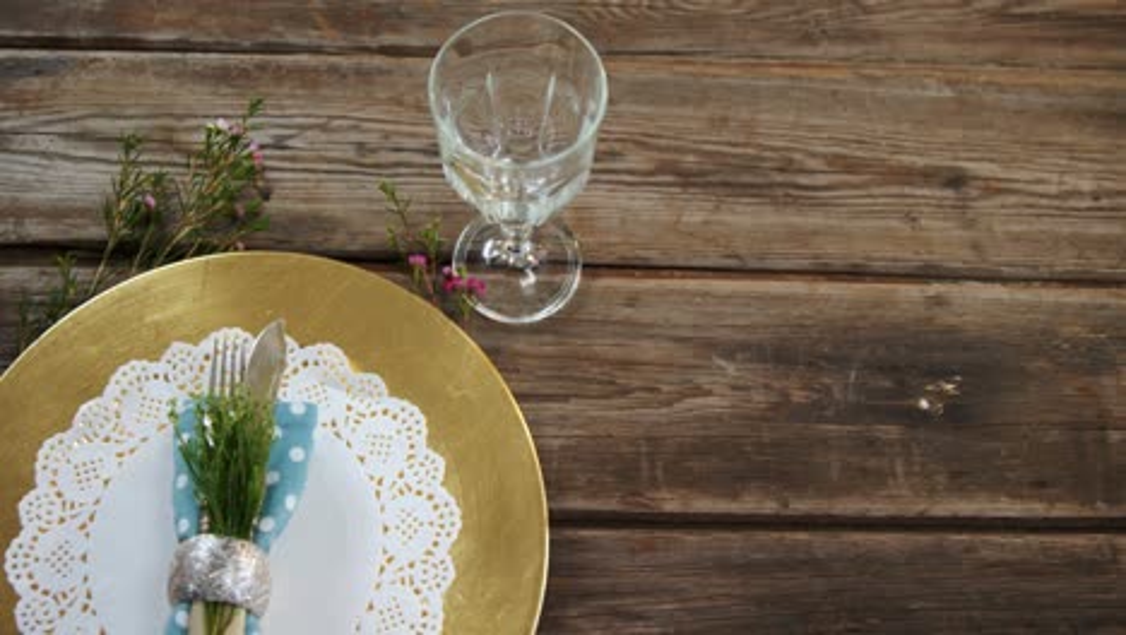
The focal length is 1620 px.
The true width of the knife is 1.7 cm.
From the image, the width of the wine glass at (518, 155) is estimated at 8.0 cm.
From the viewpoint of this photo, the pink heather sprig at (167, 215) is 90.8 cm away.
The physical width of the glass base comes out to 7.2 cm.
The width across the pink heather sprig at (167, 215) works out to 7.6 cm.
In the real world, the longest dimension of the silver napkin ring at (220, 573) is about 4.4 cm.
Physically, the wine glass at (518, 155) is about 16.7 cm in length.
